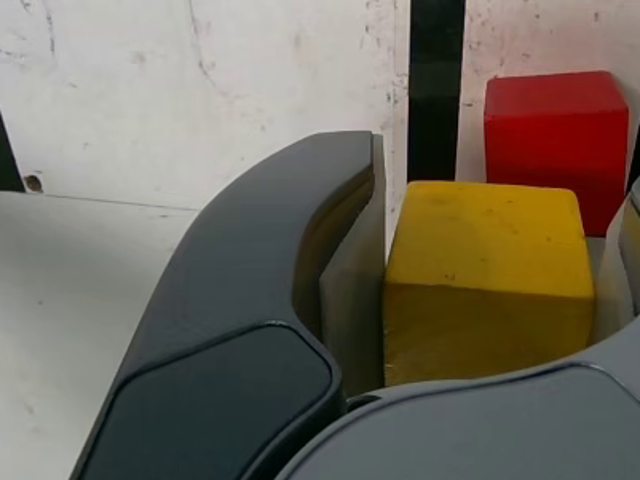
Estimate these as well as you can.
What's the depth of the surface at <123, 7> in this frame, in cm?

Approx. 22.7 centimetres

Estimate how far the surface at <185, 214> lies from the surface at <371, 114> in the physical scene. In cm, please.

Approx. 9.3 centimetres

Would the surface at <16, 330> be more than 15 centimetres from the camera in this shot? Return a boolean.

True

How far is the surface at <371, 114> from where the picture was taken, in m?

Approx. 0.223 metres

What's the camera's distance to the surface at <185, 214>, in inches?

Approx. 10.5 inches

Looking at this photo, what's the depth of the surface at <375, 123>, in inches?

Approx. 8.8 inches

